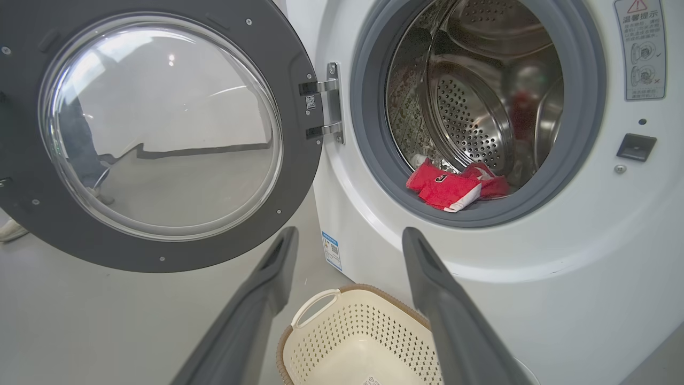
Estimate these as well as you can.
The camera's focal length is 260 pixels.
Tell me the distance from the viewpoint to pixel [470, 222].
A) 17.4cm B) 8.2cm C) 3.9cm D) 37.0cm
D)

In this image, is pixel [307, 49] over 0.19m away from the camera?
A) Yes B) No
A)

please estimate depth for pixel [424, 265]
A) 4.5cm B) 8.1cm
B)

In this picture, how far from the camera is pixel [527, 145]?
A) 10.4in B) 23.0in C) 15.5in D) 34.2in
B)

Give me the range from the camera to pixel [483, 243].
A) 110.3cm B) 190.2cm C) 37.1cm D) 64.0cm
C)

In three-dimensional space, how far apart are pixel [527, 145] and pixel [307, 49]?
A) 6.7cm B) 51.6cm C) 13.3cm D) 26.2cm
B)

